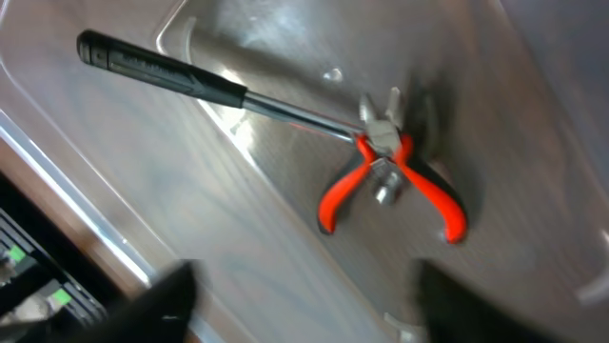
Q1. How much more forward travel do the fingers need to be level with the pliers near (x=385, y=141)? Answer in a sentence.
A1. Projected onto the approach axis, the distance from the fingertips to the pliers near (x=385, y=141) comes to 7.5 cm.

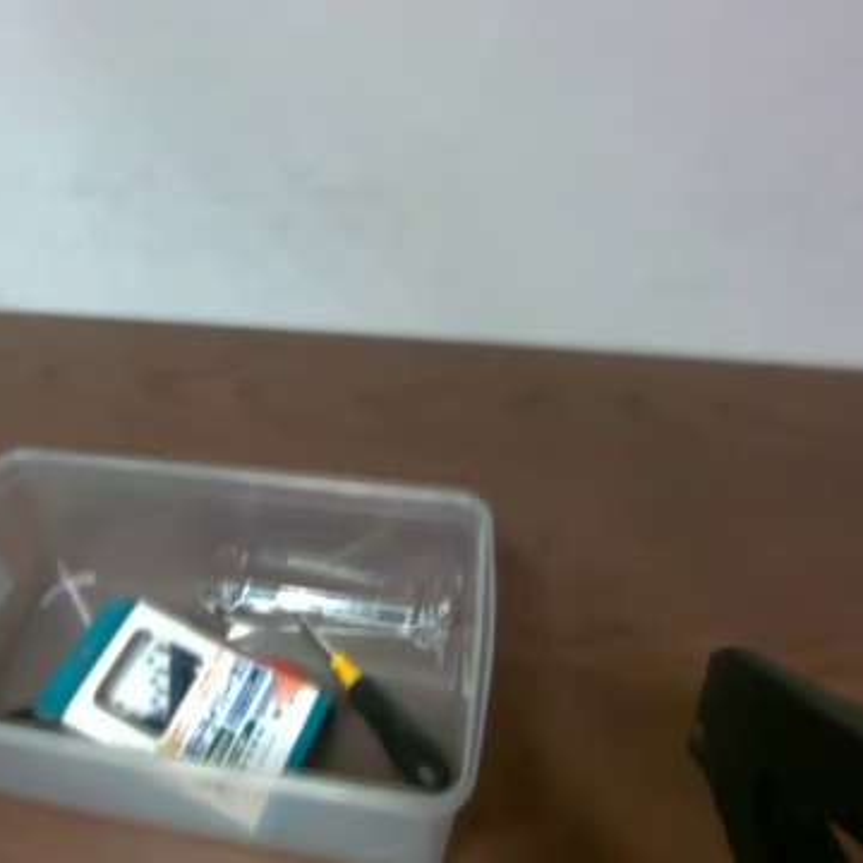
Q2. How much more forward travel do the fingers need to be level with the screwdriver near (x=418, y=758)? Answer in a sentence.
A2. Projected onto the approach axis, the distance from the fingertips to the screwdriver near (x=418, y=758) comes to 22.9 cm.

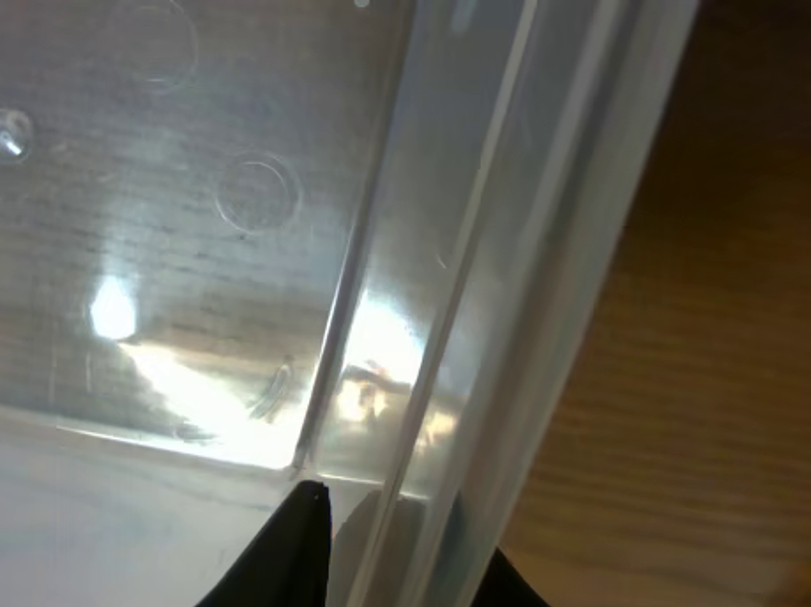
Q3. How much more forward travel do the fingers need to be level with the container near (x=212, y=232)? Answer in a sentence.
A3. Projected onto the approach axis, the distance from the fingertips to the container near (x=212, y=232) comes to 7.1 cm.

